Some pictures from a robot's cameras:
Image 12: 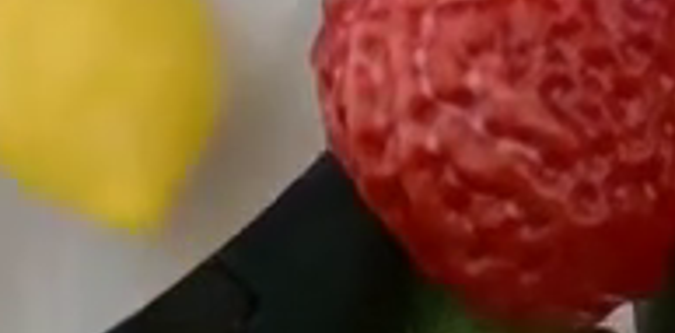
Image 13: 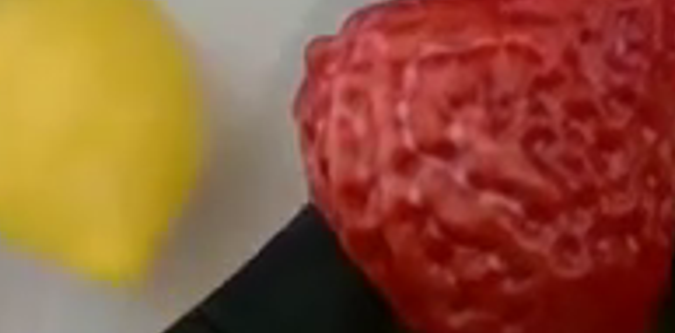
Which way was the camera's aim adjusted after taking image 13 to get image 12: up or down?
Down
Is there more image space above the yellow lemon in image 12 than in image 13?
No
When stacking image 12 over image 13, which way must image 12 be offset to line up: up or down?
Down
